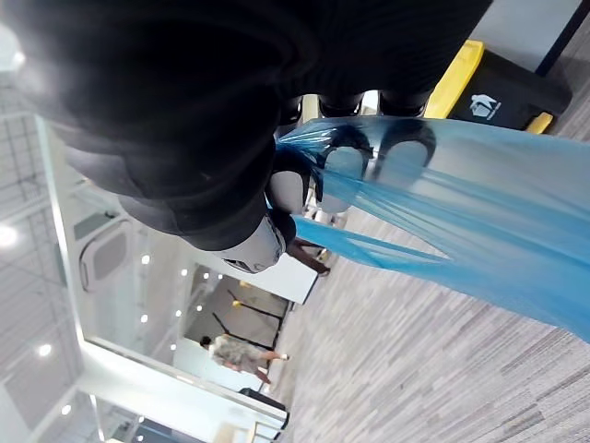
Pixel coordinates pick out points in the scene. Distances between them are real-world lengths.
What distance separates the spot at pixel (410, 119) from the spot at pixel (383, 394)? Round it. 155 cm.
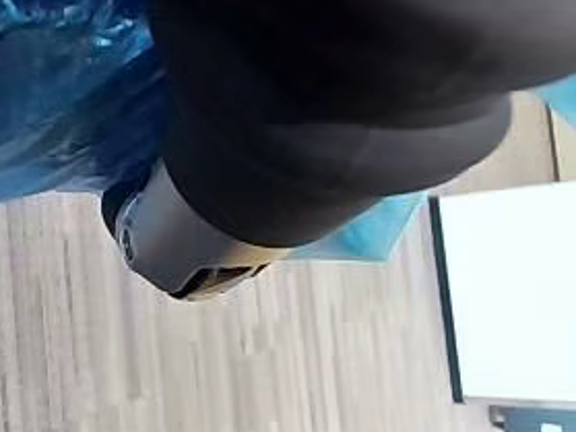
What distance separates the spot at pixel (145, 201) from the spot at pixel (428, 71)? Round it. 9 cm.
